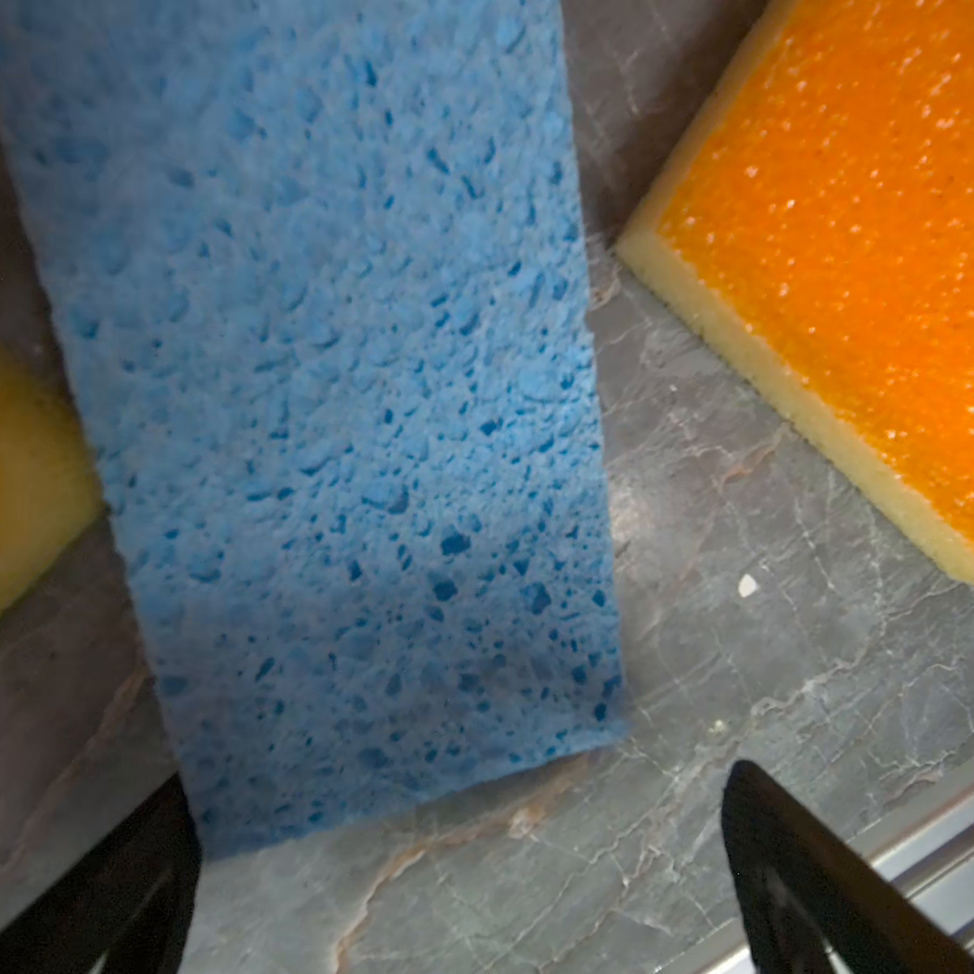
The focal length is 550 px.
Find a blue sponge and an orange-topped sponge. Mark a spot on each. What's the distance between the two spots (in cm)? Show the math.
Blue sponge: at (301, 194), depth: about 7.5 cm
Orange-topped sponge: at (912, 228), depth: about 9.1 cm
Difference in the image plane: about 9.7 cm
Depth difference = 9.1 - 7.5 = 1.6 cm
Straight-line distance = sqrt(difference in the image plane^2 + depth difference^2) = sqrt(9.7^2 + 1.6^2) = 9.8 cm
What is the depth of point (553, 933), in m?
0.123
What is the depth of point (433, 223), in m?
0.079
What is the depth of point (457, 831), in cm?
11.3
